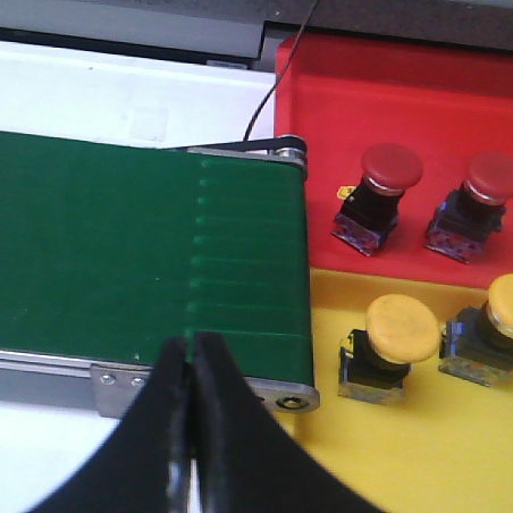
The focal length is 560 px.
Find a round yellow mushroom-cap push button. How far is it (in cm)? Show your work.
Position in the image: (403, 331)
Opposite edges: (368, 331), (437, 324)
Span in pixels = sqrt((437 - 368)^2 + (331 - 324)^2) = 69 px
Actual span: about 3.6 cm
Depth = focal length * actual span / span in pixels = 560 * 3.6 / 69 = 29.2 cm
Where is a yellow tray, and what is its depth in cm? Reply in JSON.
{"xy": [464, 445], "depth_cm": 32.8}
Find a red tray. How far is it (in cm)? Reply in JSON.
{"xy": [353, 93], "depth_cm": 51.5}
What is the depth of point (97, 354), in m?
0.28
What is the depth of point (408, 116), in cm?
50.1
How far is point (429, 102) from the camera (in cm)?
51.4
